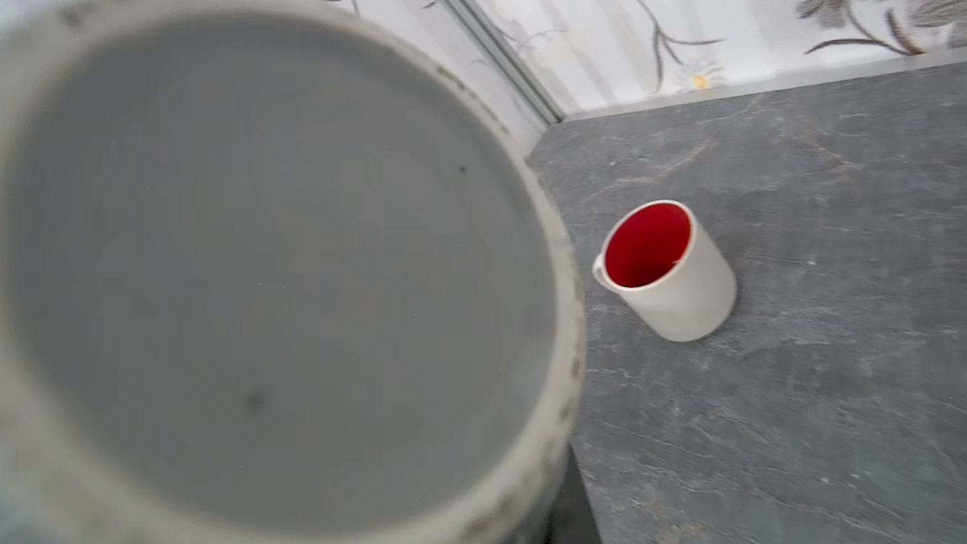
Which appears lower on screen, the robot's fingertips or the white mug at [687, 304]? In the picture, the robot's fingertips appear lower than the white mug at [687, 304].
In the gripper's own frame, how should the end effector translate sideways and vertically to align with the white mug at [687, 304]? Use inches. You'd move 4.9 in right and 5.2 in down.
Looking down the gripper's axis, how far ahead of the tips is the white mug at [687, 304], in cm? About 22.0 cm.
